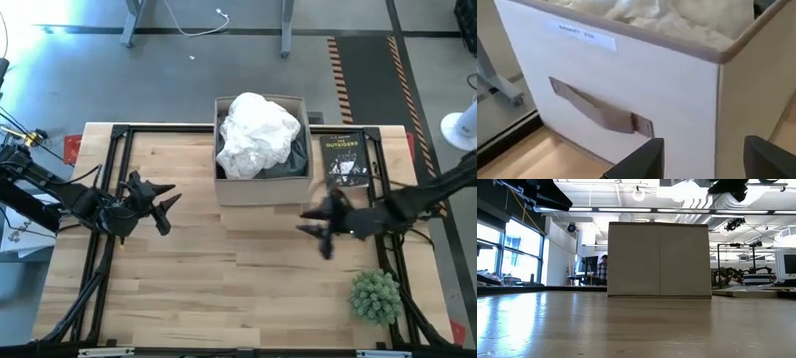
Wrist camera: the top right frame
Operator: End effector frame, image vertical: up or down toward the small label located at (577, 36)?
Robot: up
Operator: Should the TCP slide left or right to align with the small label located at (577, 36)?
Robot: left
